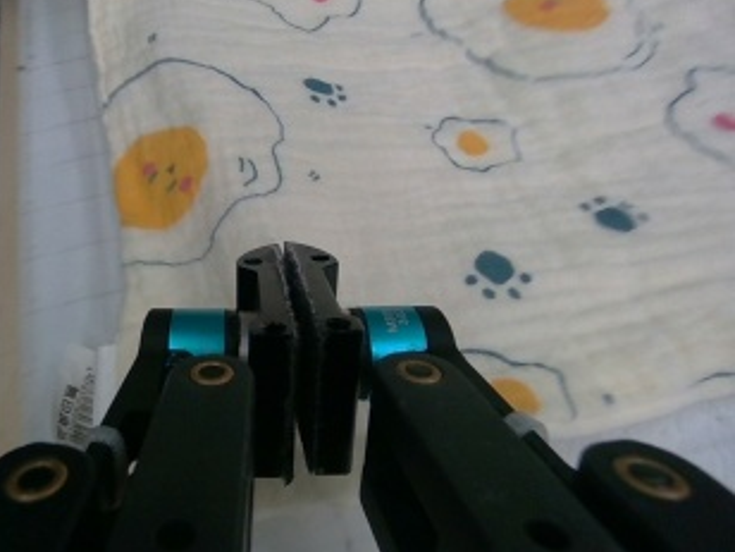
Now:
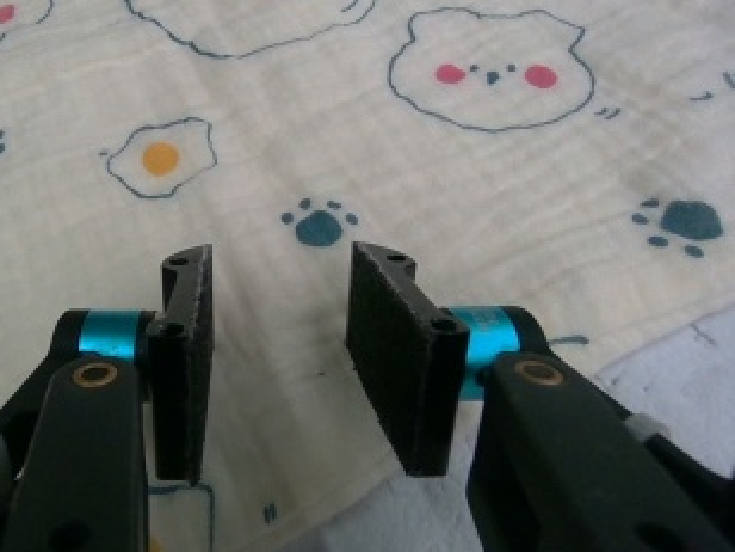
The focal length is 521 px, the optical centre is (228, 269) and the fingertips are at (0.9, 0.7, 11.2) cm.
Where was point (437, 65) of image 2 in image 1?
[715, 114]
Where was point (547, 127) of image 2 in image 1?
out of view
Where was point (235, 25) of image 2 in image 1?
[528, 53]
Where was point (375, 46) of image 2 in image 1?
[656, 90]
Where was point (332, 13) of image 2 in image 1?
[617, 57]
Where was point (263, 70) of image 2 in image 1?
[555, 94]
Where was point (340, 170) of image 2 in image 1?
[627, 181]
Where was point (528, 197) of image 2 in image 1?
out of view
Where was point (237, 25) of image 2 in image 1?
[530, 54]
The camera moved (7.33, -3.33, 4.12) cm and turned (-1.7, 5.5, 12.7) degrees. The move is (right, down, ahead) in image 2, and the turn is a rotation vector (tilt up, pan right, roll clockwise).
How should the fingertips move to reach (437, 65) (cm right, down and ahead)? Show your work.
Match in image 1: (715, 114)
Lens distortion: small
Corrected for the turn = (715, 114) rotated by (1.7, -5.5, -12.7) degrees = (591, 18)
Shift in x = 591 − 437 = 154 px
Pixels from centre = 591 − 228 = 363 px
Depth = (focal length × move right − pixels from centre × move ahead) / shift = (521 × 7.33 − 363 × 4.12) / 154 = (3818.93 − 1495.56) / 154 = 2323.37 / 154 = 15.1 cm
Right of the camera = (x − centre x) × depth / focal length = (437 − 228) × 15.1 / 521 = 6.1 cm
Down from the camera = (y − centre y) × depth / focal length = (65 − 269) × 15.1 / 521 = -5.9 cm
Offset = (right, down, depth) − fingertips = (6.1, -5.9, 15.1) − (0.9, 0.7, 11.2) = (5.2, -6.6, 3.9) cm
Between the fingers? no
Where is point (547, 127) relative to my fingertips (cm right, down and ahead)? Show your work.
Match in image 1: out of view, so can't triangulate
Depth ≈ 13.3 cm
Right of the camera = (x − centre x) × depth / focal length = (547 − 228) × 13.3 / 521 = 8.1 cm
Down from the camera = (y − centre y) × depth / focal length = (127 − 269) × 13.3 / 521 = -3.6 cm
Offset = (right, down, depth) − fingertips = (8.1, -3.6, 13.3) − (0.9, 0.7, 11.2) = (7.2, -4.3, 2.1) cm
Between the fingers? no
